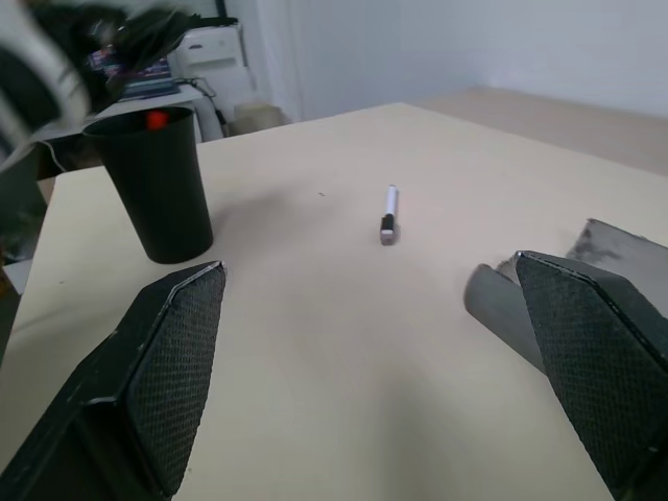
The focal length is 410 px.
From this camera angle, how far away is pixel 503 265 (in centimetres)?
25.9

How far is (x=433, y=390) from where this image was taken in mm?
216

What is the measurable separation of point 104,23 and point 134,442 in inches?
10.19

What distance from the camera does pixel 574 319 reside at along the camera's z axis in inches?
3.01

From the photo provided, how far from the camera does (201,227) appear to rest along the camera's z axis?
35.0 centimetres

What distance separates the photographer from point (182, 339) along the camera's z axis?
72 mm

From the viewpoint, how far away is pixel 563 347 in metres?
0.080

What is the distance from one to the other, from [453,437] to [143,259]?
0.293 m

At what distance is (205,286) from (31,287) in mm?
337

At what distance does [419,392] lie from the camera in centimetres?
21.6

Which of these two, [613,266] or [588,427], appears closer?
[588,427]

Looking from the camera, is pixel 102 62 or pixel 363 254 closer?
pixel 102 62

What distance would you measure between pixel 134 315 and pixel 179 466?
0.027 meters

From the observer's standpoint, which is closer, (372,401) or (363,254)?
(372,401)

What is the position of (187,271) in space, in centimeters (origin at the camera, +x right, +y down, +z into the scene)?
(-2.9, 0.5, 8.4)

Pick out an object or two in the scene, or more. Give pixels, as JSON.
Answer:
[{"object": "cup", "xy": [154, 186]}]

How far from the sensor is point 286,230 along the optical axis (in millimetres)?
382

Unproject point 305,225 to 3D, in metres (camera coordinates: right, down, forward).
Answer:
(-0.022, -0.022, 0.386)
